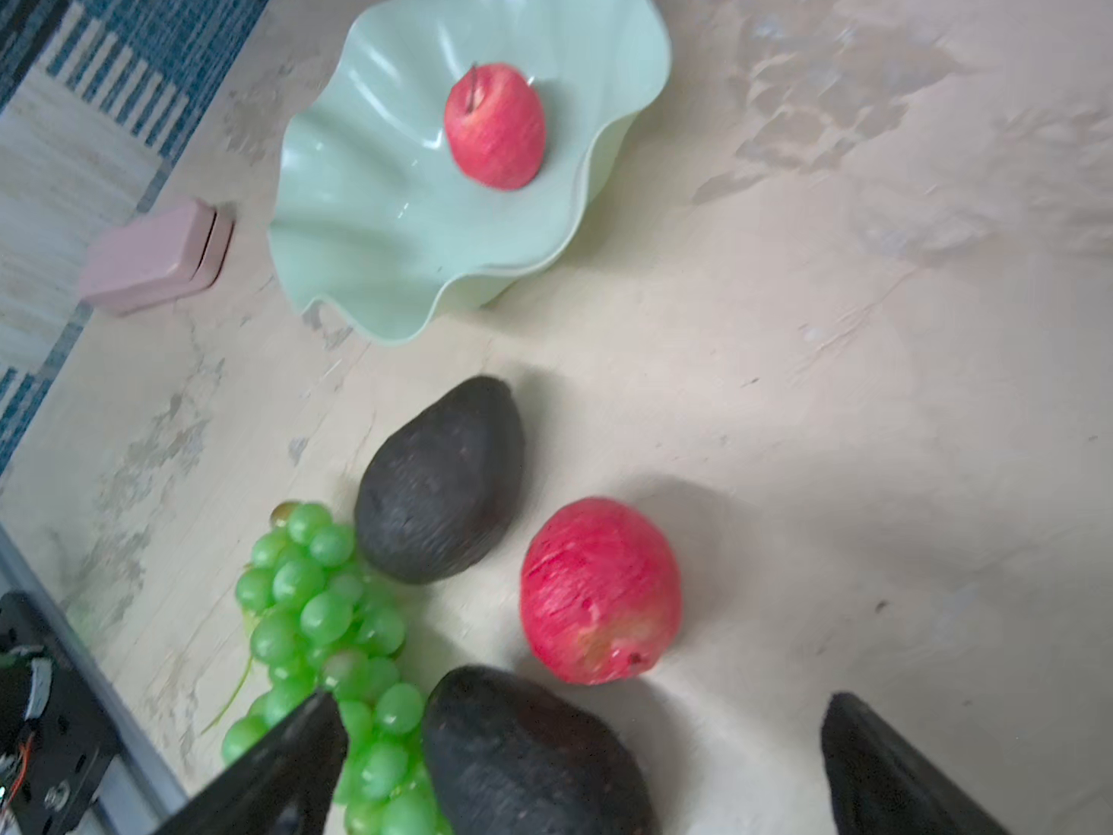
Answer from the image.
deeper object, the red apple at pixel (496,112) vs the mint-green fruit bowl ... the mint-green fruit bowl
object width the red apple at pixel (496,112) ... 52 millimetres
the pink case at pixel (156,261) width (real) ... 74 millimetres
